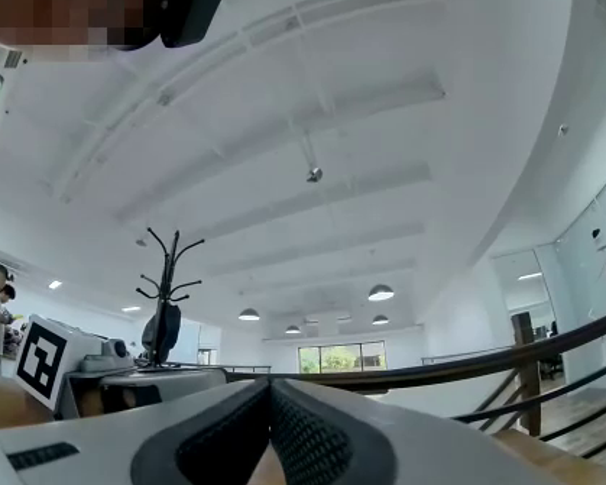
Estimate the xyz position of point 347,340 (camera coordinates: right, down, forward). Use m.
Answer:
(1.582, 3.268, 6.952)

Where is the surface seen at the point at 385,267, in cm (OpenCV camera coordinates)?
(227.9, 64.2, 594.6)

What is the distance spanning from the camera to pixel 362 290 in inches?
267.88

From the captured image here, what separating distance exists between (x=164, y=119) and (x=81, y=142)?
4.264 feet

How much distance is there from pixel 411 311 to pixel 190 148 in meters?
7.603

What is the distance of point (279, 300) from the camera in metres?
6.997

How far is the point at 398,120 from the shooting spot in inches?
113.78

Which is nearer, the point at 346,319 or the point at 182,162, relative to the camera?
the point at 182,162

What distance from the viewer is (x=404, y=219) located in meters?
4.629

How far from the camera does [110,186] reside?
300.3 centimetres

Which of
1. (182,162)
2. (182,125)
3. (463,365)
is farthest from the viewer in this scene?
(182,162)

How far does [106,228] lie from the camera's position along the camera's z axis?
12.084 ft

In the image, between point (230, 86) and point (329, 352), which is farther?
point (329, 352)

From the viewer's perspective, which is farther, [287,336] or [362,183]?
[287,336]

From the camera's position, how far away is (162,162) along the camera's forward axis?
2.969m

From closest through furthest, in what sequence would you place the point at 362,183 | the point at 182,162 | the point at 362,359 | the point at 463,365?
the point at 463,365 < the point at 182,162 < the point at 362,183 < the point at 362,359

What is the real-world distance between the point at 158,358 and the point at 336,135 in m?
3.285

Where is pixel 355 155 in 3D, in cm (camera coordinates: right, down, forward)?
(82.7, -135.7, 338.2)

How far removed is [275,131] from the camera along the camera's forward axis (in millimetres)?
2910

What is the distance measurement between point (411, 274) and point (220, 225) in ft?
17.297

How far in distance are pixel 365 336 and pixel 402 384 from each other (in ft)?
22.663

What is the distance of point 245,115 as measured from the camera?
2.651m

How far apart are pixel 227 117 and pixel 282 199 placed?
5.783 ft
